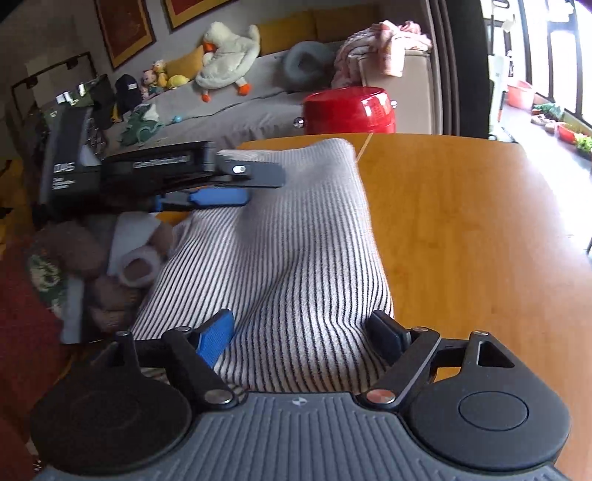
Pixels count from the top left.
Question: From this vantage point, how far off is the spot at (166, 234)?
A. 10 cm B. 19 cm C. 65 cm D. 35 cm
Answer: B

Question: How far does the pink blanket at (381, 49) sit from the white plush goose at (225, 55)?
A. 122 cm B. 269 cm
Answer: A

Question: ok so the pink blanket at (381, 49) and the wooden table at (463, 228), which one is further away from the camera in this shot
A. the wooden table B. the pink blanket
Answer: B

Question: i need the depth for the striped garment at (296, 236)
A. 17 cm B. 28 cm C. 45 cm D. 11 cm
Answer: A

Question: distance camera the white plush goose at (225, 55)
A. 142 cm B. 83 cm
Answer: A

